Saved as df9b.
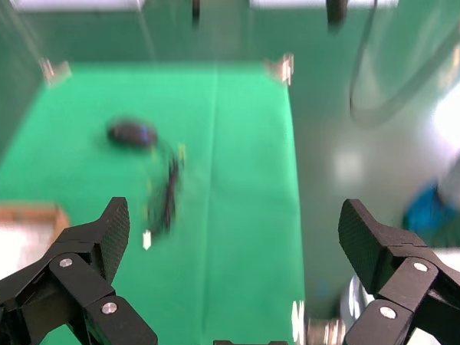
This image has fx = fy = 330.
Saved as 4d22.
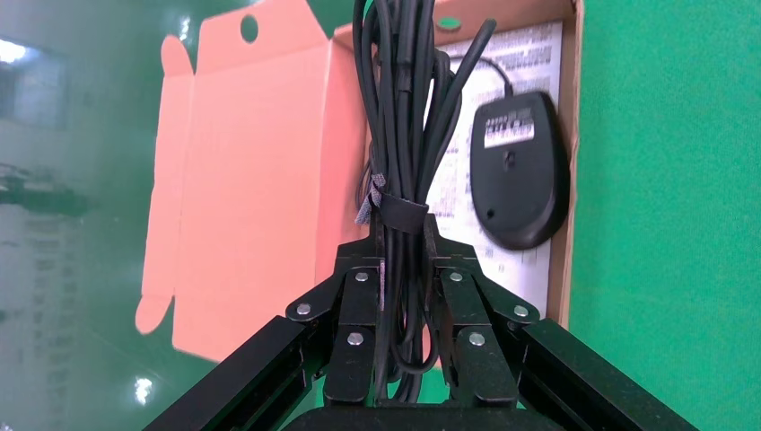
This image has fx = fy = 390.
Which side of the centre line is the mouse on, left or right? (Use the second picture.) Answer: Right.
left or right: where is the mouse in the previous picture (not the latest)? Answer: Left.
